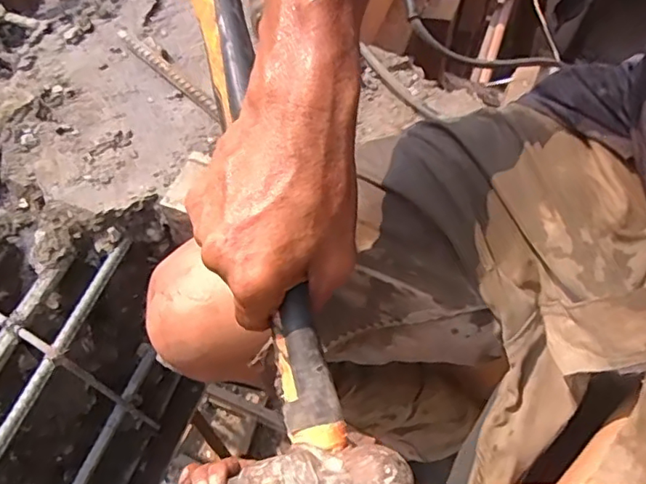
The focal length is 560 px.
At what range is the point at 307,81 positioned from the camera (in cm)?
27.7

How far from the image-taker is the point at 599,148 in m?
0.39

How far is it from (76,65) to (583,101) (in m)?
0.52

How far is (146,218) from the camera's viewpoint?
541 millimetres

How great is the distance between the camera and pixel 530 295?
1.264ft

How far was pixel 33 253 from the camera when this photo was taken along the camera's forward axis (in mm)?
534

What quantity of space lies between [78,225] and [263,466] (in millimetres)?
335

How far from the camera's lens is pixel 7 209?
1.765ft

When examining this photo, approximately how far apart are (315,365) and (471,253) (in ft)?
0.51

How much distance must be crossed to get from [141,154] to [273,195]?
0.33 metres

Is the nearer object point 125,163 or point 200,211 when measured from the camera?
point 200,211

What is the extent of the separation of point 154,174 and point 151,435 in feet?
1.27

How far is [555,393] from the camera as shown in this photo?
390 mm

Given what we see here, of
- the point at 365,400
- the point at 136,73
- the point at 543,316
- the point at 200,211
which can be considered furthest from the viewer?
the point at 136,73

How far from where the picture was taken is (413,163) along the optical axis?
0.40m

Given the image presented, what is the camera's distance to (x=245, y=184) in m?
0.29

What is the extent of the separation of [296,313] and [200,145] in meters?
0.32

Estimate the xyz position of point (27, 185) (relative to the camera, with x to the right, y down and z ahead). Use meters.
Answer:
(-0.294, -0.056, 0.539)

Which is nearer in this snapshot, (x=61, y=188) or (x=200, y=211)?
(x=200, y=211)

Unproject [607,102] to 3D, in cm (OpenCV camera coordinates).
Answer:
(19.2, -9.4, 40.4)

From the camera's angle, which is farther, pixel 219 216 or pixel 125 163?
pixel 125 163

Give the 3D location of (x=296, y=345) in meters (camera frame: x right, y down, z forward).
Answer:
(-0.014, 0.055, 0.294)

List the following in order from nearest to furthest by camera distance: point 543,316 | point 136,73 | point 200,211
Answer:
point 200,211, point 543,316, point 136,73
